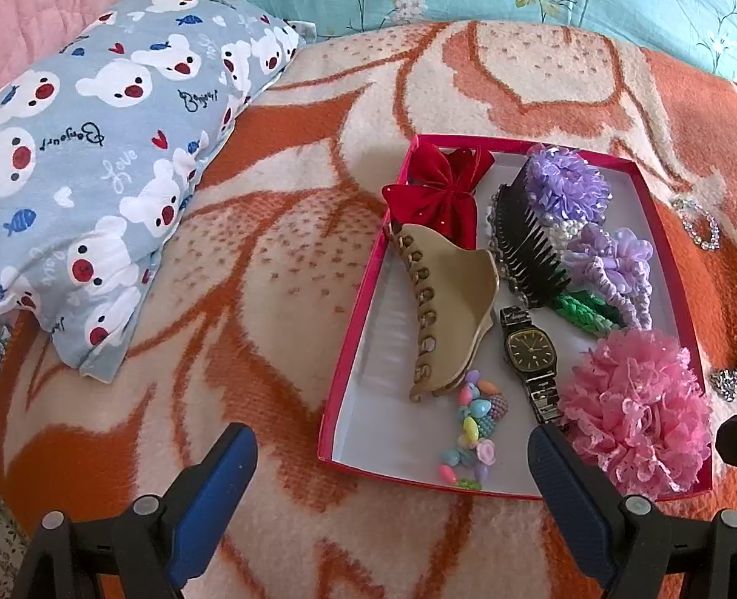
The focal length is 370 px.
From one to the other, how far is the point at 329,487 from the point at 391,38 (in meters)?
0.534

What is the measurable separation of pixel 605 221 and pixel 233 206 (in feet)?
1.105

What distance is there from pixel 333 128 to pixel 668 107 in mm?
452

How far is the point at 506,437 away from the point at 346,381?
92 millimetres

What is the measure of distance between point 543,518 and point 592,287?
136mm

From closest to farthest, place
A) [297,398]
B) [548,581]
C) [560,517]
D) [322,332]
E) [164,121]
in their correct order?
1. [560,517]
2. [548,581]
3. [297,398]
4. [322,332]
5. [164,121]

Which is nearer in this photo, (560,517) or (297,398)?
(560,517)

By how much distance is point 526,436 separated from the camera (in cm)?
17.9

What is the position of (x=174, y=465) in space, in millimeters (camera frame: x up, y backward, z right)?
(-104, -202, -127)

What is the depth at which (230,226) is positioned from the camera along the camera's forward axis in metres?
0.326

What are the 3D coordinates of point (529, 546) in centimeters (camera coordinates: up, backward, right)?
(-11.8, -13.9, 7.6)

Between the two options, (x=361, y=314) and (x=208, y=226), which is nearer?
(x=361, y=314)

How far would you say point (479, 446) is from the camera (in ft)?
0.546

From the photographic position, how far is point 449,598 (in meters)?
0.119

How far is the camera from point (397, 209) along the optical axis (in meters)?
0.262

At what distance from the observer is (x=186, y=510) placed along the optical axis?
67 mm

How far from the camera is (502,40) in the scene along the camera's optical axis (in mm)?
392

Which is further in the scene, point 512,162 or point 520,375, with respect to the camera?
point 512,162

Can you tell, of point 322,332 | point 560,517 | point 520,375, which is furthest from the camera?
point 322,332

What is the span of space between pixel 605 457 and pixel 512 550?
62 millimetres

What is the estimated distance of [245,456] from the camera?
10.2 cm

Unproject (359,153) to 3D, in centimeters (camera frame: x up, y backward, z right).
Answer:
(14.7, -35.7, -1.0)

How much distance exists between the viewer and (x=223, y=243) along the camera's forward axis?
315 millimetres
